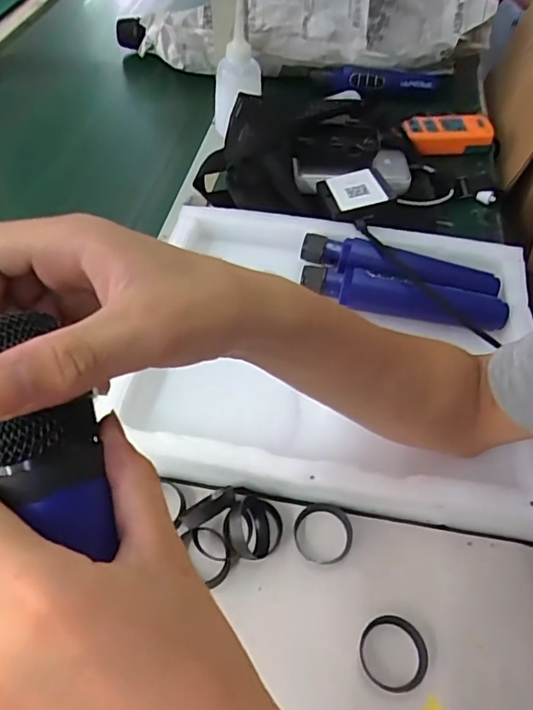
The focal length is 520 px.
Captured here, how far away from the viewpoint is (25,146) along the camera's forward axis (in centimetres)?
90.9

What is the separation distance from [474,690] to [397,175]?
0.524 meters

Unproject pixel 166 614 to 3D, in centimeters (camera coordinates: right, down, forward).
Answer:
(-3.0, 7.9, 15.8)

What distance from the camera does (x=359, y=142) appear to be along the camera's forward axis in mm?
638

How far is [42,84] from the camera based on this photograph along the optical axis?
873 millimetres

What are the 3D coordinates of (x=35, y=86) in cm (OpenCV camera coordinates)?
(-39.0, -45.3, 87.4)

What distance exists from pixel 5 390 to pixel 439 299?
1.358 feet

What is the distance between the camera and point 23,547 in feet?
0.496

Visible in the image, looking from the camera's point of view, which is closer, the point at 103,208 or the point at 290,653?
the point at 290,653

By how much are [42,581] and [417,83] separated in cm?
84.5

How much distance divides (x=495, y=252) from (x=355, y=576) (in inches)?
13.55

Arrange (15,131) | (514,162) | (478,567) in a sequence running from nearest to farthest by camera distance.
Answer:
(478,567)
(514,162)
(15,131)

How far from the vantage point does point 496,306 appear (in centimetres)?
48.0

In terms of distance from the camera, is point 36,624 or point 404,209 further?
point 404,209

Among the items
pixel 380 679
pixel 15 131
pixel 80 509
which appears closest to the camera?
pixel 80 509

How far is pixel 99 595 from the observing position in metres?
0.150

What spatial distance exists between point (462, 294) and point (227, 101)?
415mm

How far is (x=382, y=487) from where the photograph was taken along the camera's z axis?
1.232 feet

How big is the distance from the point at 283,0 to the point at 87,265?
0.764 m

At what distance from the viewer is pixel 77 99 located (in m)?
0.900

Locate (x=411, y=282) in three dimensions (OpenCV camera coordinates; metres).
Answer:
(0.135, -0.067, 0.483)

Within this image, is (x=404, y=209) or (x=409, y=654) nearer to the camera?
(x=409, y=654)

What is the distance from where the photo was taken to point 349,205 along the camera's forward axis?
539mm
